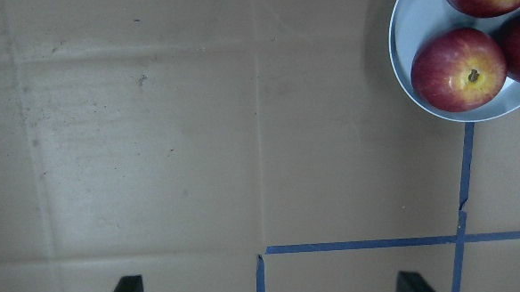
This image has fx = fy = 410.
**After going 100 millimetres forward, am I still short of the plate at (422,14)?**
yes

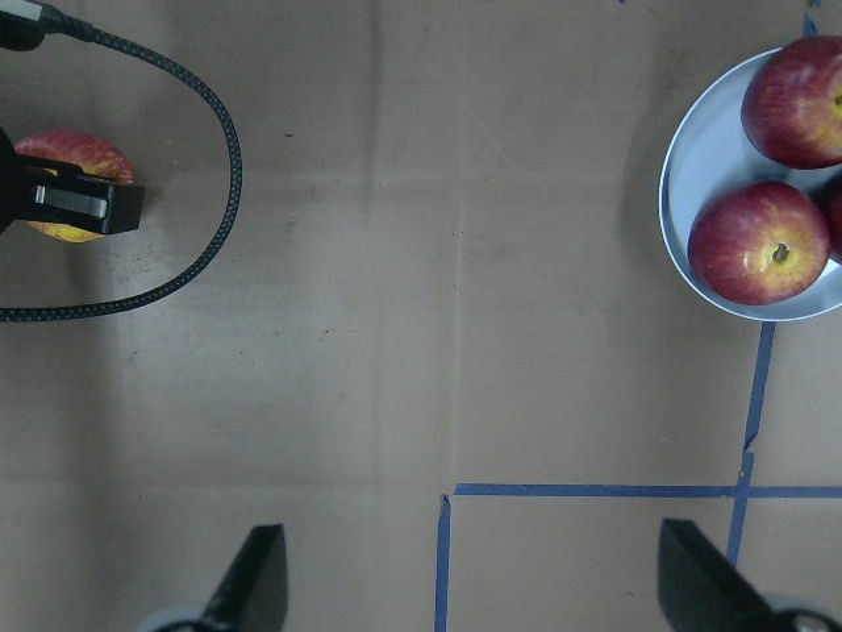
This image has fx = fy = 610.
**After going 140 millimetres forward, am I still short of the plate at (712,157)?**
yes

